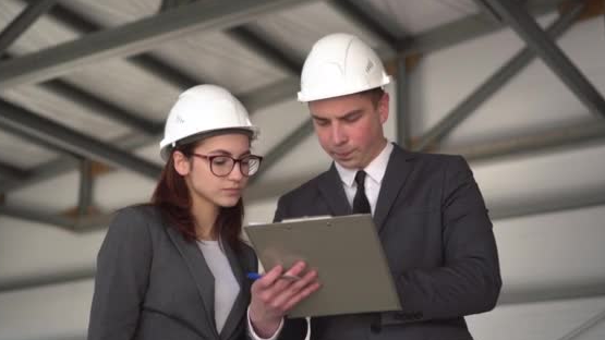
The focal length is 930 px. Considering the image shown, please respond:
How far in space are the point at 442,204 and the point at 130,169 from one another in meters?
9.22

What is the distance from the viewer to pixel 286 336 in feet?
12.3

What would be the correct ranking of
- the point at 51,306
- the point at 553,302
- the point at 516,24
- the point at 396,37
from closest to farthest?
the point at 516,24, the point at 553,302, the point at 396,37, the point at 51,306

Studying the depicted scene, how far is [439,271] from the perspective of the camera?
337cm

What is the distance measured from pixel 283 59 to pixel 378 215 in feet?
27.5

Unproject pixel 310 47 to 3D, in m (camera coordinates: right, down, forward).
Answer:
(0.10, -1.54, 11.61)

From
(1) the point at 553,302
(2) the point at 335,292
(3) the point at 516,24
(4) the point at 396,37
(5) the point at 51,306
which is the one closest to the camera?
(2) the point at 335,292

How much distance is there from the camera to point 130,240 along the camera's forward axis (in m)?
3.52

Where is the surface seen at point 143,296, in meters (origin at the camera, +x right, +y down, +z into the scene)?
(-0.60, 0.48, 3.51)

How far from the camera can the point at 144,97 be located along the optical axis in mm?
12523

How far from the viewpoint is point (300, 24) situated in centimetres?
1094

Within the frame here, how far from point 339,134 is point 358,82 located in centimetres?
26

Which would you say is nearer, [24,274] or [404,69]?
[404,69]

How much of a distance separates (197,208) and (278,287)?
73cm

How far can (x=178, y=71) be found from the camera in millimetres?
11999

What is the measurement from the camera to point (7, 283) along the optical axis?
1459cm

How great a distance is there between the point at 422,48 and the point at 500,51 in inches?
40.5

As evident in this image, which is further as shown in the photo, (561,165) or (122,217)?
(561,165)

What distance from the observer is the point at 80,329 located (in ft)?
44.7

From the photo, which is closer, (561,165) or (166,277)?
(166,277)

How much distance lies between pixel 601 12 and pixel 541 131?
143cm

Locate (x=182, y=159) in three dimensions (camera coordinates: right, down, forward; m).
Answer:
(-0.49, -0.04, 3.79)

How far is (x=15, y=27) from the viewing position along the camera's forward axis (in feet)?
28.9
